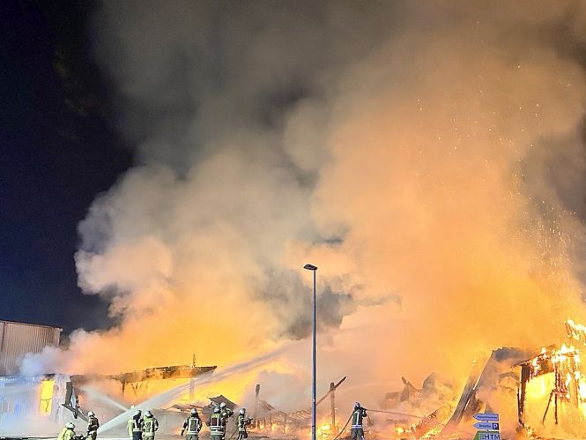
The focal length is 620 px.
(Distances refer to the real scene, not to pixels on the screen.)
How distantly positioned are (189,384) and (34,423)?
1121cm

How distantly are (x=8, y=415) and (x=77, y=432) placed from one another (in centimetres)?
909

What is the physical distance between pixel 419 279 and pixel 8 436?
28890 millimetres

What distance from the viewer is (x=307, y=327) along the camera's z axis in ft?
175

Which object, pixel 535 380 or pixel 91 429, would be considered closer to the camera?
pixel 91 429

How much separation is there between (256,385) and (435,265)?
15121 millimetres

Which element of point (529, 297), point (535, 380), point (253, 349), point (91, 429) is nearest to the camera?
point (91, 429)

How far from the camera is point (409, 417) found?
116 feet

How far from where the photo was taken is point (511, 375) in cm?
3362

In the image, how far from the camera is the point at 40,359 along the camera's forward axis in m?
48.8

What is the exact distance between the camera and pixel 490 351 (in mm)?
36528

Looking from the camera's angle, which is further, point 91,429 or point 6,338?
point 6,338

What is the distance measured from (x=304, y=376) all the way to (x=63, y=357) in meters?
19.0

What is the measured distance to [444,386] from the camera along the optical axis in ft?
122

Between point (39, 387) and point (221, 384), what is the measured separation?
13.3 meters

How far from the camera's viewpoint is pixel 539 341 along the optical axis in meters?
36.2

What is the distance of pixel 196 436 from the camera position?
2365cm

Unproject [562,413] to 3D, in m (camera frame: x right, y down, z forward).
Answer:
(15.15, 10.91, 33.83)

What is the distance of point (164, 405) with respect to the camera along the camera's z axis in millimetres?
41333

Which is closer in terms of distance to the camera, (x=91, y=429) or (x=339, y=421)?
(x=91, y=429)

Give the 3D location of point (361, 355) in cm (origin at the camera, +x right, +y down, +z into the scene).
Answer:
(491, 967, 4369)

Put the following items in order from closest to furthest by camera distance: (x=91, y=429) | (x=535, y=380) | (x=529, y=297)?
(x=91, y=429), (x=535, y=380), (x=529, y=297)

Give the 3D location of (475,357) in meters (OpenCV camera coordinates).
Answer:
(11.16, 8.42, 37.16)
